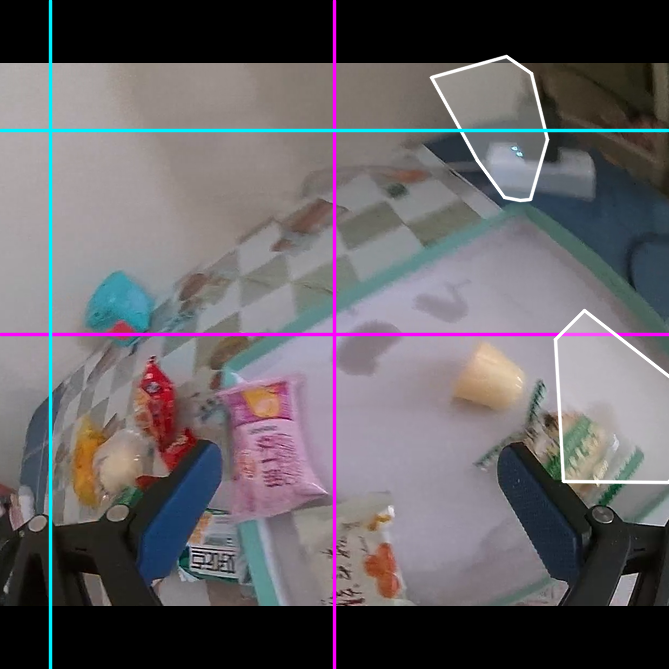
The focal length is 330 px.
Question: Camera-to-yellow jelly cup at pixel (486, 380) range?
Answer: 16.7 cm

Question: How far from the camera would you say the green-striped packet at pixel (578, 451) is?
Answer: 13.0 cm

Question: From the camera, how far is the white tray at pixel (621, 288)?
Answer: 15.8 cm

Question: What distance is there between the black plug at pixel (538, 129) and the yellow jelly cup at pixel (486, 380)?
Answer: 24.7 cm

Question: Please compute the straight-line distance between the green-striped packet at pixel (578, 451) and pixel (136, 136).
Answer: 53.3 cm

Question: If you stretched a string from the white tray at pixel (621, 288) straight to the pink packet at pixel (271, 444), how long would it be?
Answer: 25.6 cm

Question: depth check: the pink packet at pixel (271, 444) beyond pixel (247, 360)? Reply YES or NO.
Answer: NO

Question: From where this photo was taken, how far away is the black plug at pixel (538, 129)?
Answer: 22.0 cm

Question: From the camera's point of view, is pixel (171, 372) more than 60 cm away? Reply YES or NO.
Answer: NO

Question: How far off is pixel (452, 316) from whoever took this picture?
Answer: 23.7 cm

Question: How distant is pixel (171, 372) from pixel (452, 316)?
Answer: 31.1 cm

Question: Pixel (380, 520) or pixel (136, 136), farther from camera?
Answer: pixel (136, 136)

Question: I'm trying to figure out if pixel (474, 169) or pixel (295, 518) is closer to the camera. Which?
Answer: pixel (295, 518)

